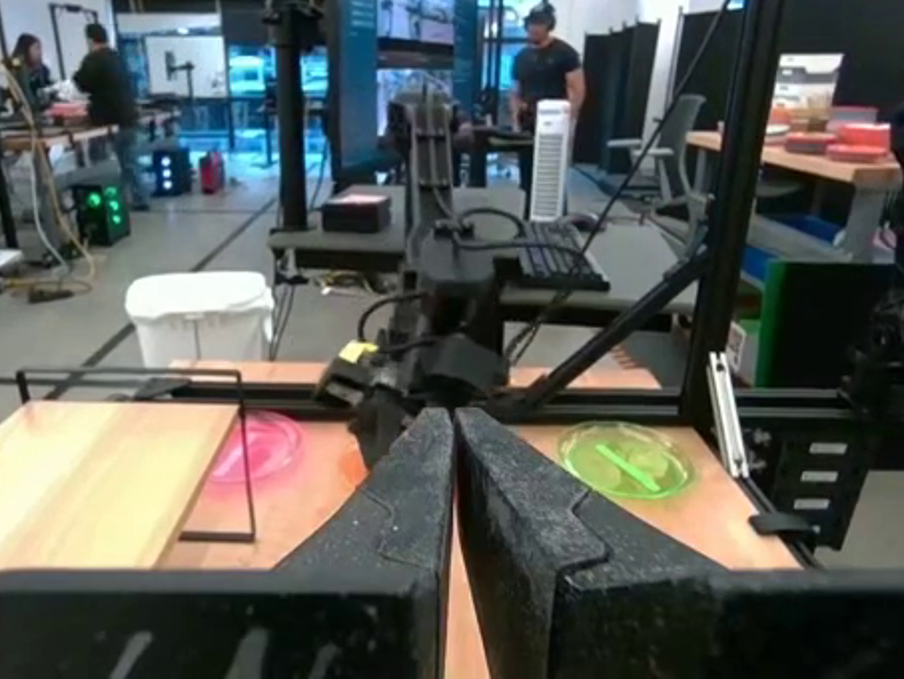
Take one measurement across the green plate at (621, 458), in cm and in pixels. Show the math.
True size ≈ 14.7 cm
Opposite edges: (560, 452), (688, 468)
Size in the image = √((688 - 560)² + (468 - 452)²) = 129 px
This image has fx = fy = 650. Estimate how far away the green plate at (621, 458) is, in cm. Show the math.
Distance = focal length · true size / size in the image = 650 · 14.7 / 129 = 74.1 cm
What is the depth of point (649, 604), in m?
0.039
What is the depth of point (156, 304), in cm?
204.6
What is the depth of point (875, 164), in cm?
204.0
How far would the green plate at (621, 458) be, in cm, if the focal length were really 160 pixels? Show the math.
Distance = focal length · true size / size in the image = 160 · 14.7 / 129 = 18.2 cm
